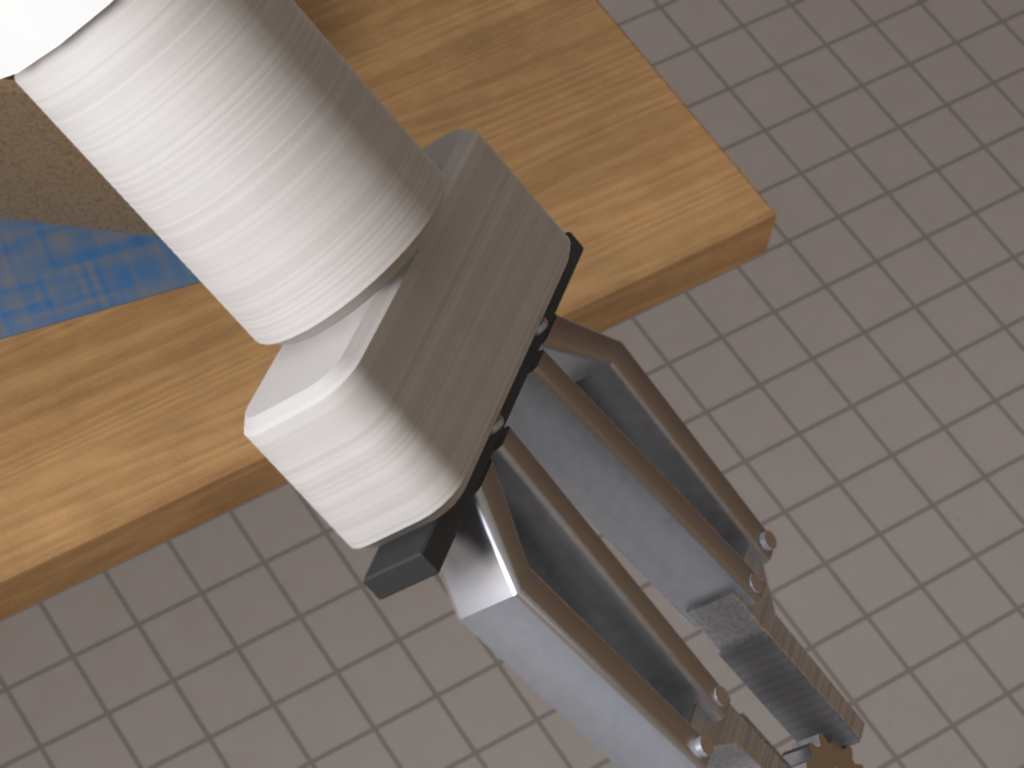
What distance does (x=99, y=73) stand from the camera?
1.644 ft

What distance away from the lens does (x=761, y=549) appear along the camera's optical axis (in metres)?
0.605

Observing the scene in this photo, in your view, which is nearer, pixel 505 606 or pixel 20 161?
pixel 505 606

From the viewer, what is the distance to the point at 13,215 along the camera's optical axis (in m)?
0.998

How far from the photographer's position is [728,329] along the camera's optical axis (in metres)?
2.116

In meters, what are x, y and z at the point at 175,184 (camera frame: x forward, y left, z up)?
(0.512, 0.065, 0.039)

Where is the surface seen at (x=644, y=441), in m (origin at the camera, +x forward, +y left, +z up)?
(0.598, -0.030, -0.013)

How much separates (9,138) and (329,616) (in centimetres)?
100.9

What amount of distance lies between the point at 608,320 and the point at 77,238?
207 mm

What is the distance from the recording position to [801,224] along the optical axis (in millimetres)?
2184

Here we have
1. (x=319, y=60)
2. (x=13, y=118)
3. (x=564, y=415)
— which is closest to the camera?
(x=319, y=60)

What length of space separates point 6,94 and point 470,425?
0.461m

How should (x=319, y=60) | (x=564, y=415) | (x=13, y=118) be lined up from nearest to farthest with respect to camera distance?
1. (x=319, y=60)
2. (x=564, y=415)
3. (x=13, y=118)

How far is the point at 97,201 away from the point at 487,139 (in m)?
0.160

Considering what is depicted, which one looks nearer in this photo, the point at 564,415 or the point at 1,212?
the point at 564,415

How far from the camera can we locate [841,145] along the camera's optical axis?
2.236m

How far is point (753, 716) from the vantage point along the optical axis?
1.921 metres

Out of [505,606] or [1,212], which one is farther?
[1,212]

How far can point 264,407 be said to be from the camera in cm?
51.7

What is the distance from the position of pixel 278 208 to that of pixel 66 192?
487mm

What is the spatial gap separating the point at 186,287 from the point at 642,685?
47.6cm

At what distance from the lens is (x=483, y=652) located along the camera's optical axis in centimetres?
192.9

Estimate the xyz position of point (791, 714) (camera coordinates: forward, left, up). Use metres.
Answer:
(0.610, -0.065, -0.077)
